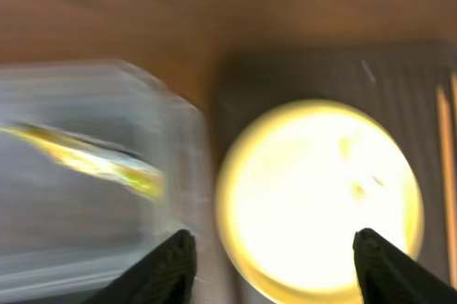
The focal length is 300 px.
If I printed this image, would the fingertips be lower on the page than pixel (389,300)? no
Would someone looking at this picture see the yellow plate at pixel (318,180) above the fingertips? yes
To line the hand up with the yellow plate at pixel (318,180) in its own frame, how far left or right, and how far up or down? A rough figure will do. 5 cm right, 10 cm down
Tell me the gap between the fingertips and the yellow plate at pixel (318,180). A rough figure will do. 21 cm
